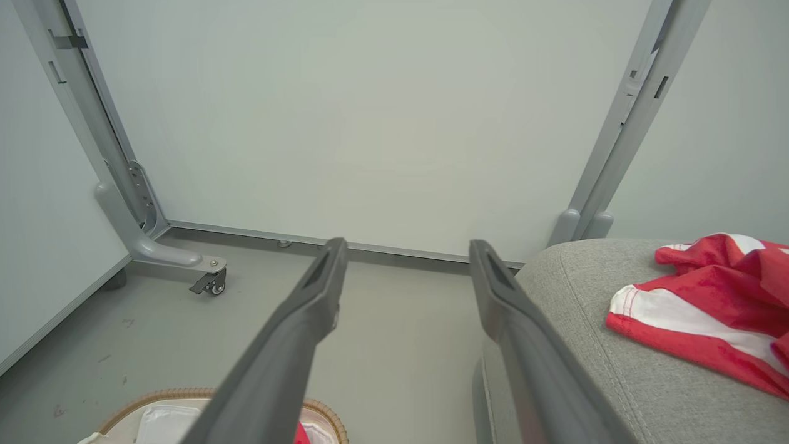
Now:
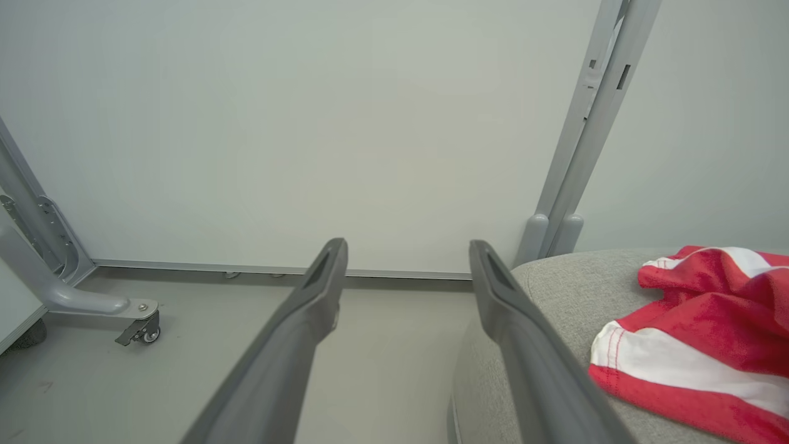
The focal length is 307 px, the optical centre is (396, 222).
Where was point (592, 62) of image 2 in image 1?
[633, 72]
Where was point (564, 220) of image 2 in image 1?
[595, 217]
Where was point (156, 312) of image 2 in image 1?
[223, 269]
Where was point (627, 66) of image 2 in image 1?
[666, 77]
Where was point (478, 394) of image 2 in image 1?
hidden
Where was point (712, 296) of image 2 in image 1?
[714, 267]
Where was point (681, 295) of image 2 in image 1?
[689, 269]
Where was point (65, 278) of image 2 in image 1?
[146, 233]
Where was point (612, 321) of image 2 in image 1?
[630, 285]
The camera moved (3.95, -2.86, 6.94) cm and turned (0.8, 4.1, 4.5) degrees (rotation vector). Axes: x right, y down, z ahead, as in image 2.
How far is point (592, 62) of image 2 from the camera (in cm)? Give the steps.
Match in image 1: (633, 72)
Lens distortion: too large to triangulate
Estimated depth ≈ 43.3 cm
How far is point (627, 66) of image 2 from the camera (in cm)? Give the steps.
Match in image 1: (666, 77)
Lens distortion: too large to triangulate
Estimated depth ≈ 43.2 cm
